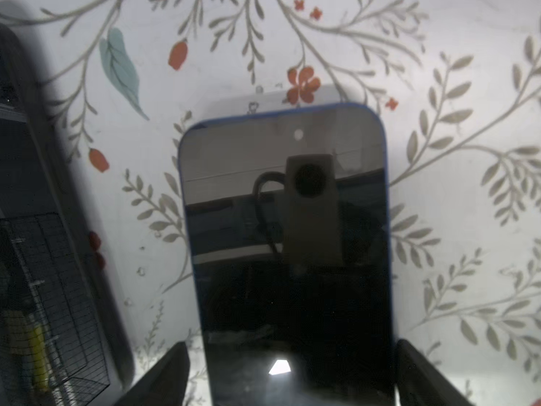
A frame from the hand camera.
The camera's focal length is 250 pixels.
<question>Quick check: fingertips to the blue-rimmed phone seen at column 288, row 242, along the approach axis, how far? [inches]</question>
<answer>Estimated 0.4 inches.</answer>
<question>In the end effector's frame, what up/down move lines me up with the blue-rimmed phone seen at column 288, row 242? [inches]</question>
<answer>You'd move 1.6 inches up.</answer>
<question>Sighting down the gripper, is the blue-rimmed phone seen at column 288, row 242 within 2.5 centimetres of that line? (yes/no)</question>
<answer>No</answer>
